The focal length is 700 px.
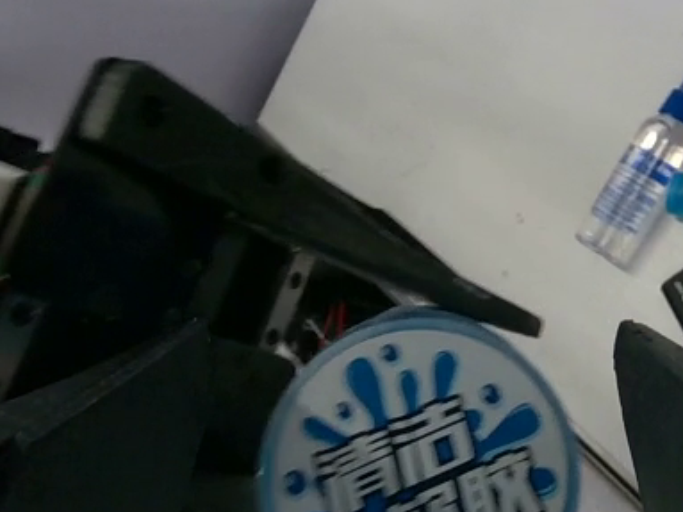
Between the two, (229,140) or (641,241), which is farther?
(641,241)

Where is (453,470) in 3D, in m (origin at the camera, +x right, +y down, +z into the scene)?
(0.022, 0.042, 0.136)

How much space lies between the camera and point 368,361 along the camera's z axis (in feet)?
0.460

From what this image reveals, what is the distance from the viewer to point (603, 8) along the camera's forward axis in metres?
0.461

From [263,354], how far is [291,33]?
0.649 m

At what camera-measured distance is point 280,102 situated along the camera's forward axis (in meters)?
0.765

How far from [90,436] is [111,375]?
13 millimetres

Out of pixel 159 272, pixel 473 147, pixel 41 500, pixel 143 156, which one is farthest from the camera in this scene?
pixel 473 147

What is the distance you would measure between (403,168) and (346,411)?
46.5cm

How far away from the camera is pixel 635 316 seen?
1.316 ft

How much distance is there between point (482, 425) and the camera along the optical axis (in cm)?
13.7

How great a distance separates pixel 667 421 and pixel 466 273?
1.332 ft

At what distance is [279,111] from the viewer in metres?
0.765

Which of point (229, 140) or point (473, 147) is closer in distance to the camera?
point (229, 140)

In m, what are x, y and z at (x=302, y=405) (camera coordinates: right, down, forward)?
(-0.007, 0.030, 0.141)

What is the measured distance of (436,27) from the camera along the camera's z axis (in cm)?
59.5

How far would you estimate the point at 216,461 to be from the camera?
0.722 ft

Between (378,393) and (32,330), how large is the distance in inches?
3.71

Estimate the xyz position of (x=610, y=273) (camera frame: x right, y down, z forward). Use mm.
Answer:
(168, 11, 420)

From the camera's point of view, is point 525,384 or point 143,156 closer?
point 525,384

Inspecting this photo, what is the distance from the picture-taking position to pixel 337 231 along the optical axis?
0.604ft

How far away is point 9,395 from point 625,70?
40.1 cm

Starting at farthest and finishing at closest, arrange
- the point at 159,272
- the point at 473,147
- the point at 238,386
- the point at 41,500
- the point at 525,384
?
the point at 473,147
the point at 238,386
the point at 159,272
the point at 525,384
the point at 41,500
